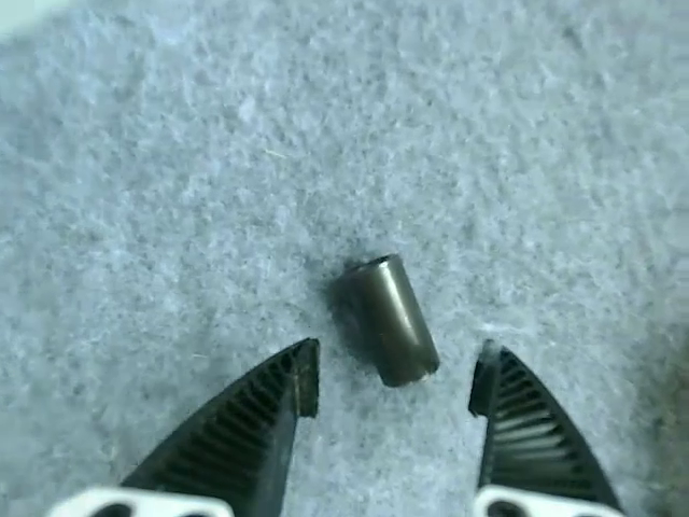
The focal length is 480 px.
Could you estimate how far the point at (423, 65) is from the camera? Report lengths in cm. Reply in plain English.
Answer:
Along the camera's viewing axis, the point at (423, 65) is 14.5 cm out.
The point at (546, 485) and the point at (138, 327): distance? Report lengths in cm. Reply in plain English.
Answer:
The segment joining the point at (546, 485) and the point at (138, 327) has a length of 11.1 cm.
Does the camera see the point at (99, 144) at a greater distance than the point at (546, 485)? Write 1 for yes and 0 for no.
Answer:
1
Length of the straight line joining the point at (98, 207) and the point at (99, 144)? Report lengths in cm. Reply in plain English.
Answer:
In the real scene, the point at (98, 207) and the point at (99, 144) are separated by 1.7 cm, point to point.
